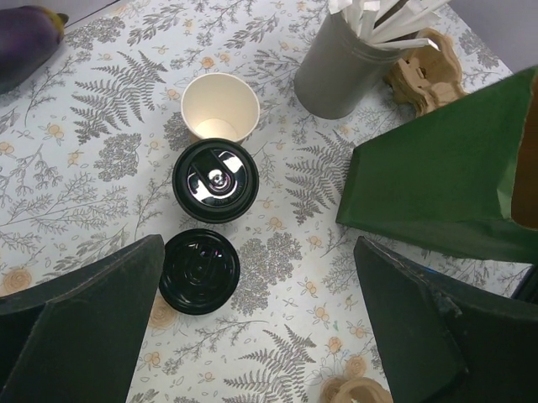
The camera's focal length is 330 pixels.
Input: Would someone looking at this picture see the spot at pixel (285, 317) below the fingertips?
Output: Yes.
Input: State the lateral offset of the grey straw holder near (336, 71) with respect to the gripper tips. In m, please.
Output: Right 0.091 m.
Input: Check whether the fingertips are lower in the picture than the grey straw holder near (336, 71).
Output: Yes.
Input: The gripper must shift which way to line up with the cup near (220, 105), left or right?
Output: Left.
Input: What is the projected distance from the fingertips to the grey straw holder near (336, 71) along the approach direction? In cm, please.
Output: 30.3 cm.
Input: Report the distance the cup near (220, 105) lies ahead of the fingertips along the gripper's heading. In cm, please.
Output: 28.4 cm.
